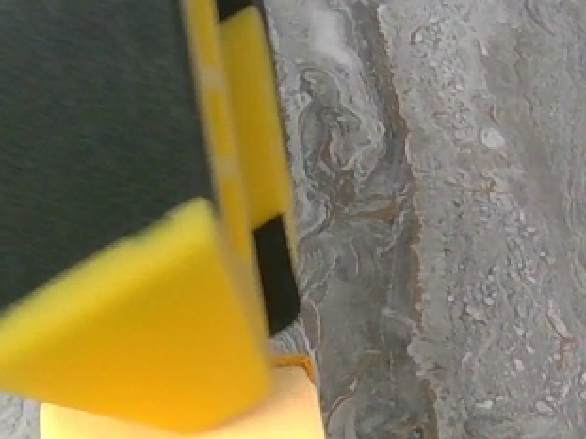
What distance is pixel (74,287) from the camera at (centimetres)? Roughly 7.8 cm.
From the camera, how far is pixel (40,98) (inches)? It's about 2.9 in away.
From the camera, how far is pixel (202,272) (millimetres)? The camera is 80 mm from pixel (202,272).
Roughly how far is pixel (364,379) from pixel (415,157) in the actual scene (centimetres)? About 9.7 cm, straight-line.
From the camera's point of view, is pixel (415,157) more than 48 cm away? No.
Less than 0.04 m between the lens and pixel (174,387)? No.
